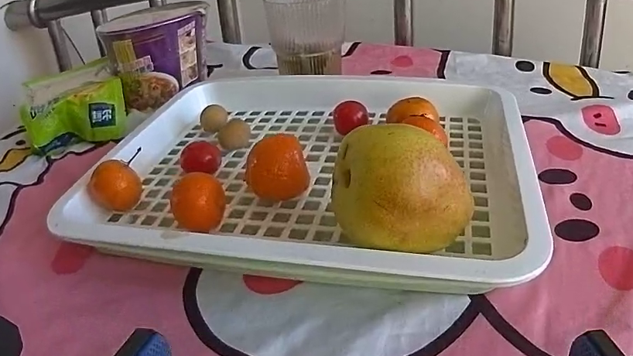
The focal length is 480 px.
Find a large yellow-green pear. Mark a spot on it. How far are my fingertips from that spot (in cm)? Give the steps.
Where the fingertips would meet: at (370, 326), depth ≈ 12.9 cm
Large yellow-green pear: at (403, 192), depth ≈ 22.5 cm
Forward = object depth - fingertip depth = 22.5 - 12.9 = 9.6 cm
Right of the fingertips ≈ 1.7 cm
Down from the fingertips ≈ -3.8 cm
Straight-line distance = √(forward² + right² + down²) = √(9.6² + 1.7² + (-3.8)²) = 10.5 cm
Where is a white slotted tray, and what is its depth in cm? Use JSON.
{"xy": [533, 252], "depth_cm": 22.9}
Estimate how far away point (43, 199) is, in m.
0.348
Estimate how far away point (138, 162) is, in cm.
35.9
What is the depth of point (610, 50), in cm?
151.7
